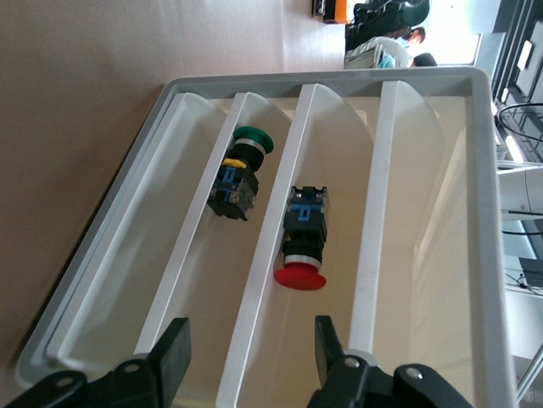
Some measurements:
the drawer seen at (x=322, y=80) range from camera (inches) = 11.2
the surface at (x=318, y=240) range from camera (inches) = 9.9
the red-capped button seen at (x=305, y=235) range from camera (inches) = 9.9
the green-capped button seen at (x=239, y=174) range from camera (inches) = 10.8
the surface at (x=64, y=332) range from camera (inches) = 9.1
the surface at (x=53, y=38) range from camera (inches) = 8.6
